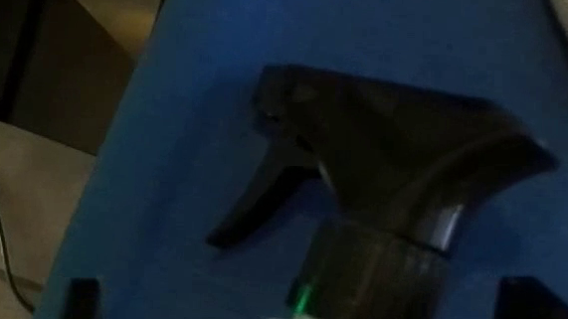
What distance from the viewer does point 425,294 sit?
0.164 m

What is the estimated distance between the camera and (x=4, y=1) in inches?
14.99

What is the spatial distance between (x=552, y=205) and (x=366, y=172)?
58mm

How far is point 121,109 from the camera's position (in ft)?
0.685

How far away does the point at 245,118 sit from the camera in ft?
0.669

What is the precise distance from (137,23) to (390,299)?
0.938 metres

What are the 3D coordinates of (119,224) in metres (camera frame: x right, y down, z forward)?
(-0.047, 0.018, 0.204)

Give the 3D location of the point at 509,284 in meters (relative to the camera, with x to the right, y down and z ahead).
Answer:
(0.047, 0.027, 0.162)

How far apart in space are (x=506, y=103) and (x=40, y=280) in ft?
3.068

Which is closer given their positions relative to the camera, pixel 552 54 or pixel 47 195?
pixel 552 54

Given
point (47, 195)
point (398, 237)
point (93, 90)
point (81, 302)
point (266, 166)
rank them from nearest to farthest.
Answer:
point (81, 302), point (398, 237), point (266, 166), point (93, 90), point (47, 195)

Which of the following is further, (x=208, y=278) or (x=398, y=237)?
(x=208, y=278)

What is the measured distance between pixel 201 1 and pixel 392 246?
0.089 metres

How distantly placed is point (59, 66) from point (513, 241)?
0.370m

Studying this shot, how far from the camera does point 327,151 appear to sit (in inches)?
7.10

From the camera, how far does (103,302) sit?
0.663ft

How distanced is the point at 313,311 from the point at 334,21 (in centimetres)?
8.2

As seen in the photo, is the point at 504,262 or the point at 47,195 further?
the point at 47,195

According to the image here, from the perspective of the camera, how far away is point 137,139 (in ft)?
0.675

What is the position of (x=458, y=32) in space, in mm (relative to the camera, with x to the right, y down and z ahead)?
(44, -33, 204)

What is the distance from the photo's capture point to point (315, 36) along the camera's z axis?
0.672ft

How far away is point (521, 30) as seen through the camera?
0.671 ft

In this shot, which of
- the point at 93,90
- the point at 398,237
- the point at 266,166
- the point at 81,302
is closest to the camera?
the point at 81,302
